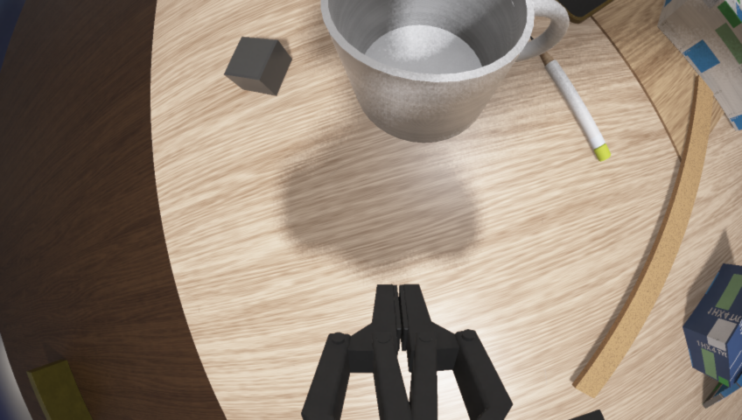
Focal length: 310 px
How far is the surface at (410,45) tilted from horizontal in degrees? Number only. 0
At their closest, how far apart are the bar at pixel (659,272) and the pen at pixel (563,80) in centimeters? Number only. 7.1
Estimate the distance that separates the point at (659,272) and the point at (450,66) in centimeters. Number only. 20.6
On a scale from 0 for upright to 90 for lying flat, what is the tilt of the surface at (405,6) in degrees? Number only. 0
